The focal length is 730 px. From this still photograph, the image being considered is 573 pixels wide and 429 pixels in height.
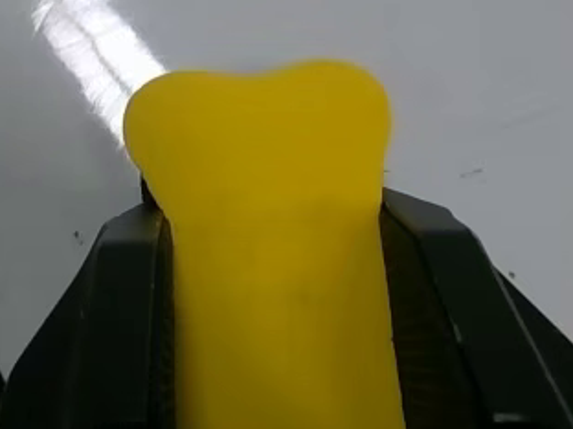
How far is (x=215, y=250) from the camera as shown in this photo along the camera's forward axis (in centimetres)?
9.0

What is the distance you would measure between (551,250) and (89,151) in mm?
78

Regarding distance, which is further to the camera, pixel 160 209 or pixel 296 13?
pixel 296 13

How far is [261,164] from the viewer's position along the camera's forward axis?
9.4 centimetres

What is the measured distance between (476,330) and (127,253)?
0.119 feet

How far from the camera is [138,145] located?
0.094 meters

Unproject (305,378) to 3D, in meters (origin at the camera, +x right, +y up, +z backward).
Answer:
(0.002, -0.019, -0.085)

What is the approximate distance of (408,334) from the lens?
8.3 centimetres

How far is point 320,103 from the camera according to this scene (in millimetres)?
98

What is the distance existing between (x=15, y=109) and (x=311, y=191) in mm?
56

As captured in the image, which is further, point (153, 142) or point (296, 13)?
point (296, 13)

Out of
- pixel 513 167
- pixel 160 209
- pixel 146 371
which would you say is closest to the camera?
pixel 146 371

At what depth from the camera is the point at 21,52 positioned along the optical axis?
0.120 meters

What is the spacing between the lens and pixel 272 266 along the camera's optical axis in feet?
0.294

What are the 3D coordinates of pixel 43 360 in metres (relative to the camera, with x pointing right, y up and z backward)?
(-0.023, -0.014, -0.067)

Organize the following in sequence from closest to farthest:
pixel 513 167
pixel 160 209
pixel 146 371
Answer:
pixel 146 371, pixel 160 209, pixel 513 167

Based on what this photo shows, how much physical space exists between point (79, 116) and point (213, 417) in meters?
0.060

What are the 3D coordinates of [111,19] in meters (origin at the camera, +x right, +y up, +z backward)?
(-0.031, 0.035, -0.124)

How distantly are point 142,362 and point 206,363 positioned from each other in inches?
0.80

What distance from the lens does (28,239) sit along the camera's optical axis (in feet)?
0.366

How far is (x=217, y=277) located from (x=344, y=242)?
0.053 feet

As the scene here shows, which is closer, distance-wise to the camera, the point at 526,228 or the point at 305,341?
the point at 305,341

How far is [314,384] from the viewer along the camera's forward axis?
0.278 feet
